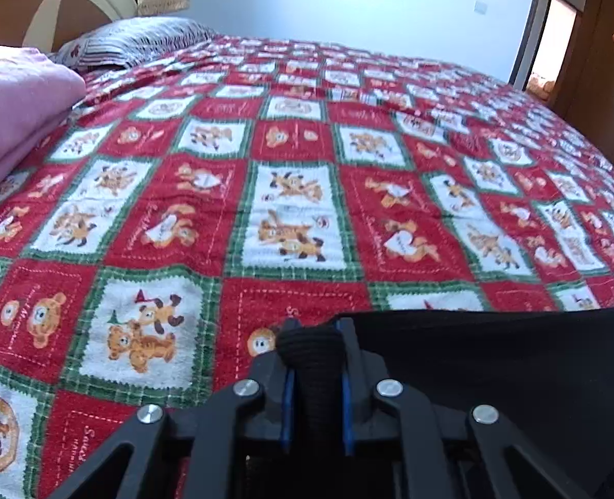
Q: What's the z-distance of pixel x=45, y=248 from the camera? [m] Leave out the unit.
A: 0.193
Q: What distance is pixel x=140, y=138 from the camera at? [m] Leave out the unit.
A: 0.330
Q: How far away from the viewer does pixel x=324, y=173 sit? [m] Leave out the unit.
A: 0.311
